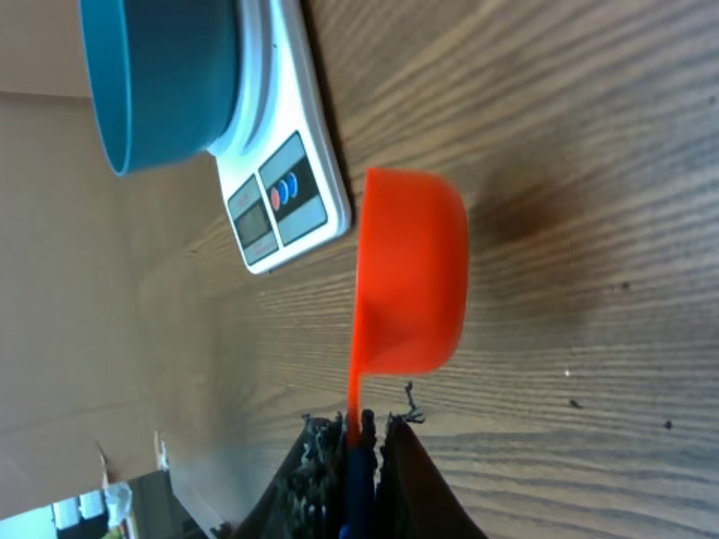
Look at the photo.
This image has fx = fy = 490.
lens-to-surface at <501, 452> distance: 206 millimeters
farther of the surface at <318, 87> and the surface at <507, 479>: the surface at <318, 87>
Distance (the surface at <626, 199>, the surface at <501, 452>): 118 millimeters
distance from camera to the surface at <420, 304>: 114 millimeters
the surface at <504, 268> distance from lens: 191 millimeters
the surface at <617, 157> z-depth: 147 millimeters
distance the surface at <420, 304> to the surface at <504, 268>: 88 millimeters
